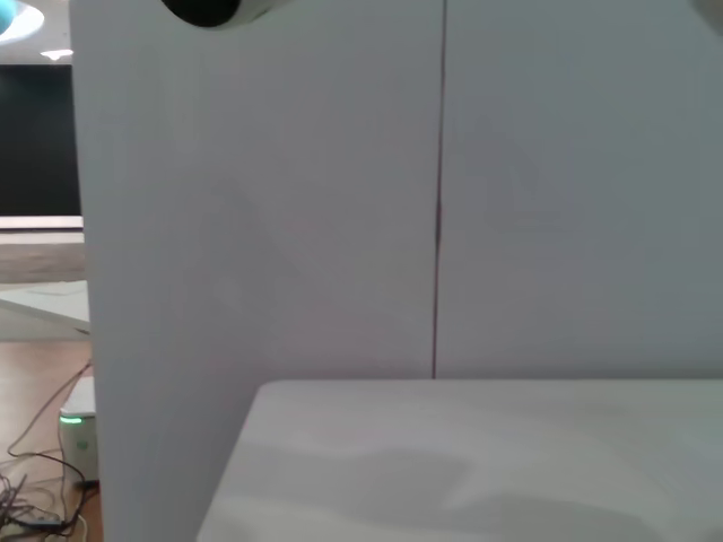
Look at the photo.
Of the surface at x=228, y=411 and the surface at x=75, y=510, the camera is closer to the surface at x=228, y=411.
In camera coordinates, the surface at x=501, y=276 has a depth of 0.78 m.
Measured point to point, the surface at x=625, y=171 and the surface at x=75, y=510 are 1.81 m apart.
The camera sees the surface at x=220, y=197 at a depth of 0.76 m.
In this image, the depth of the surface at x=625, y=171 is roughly 0.76 m.
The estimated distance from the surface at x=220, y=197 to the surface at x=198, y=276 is 0.09 m.
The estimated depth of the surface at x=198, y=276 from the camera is 0.78 m.
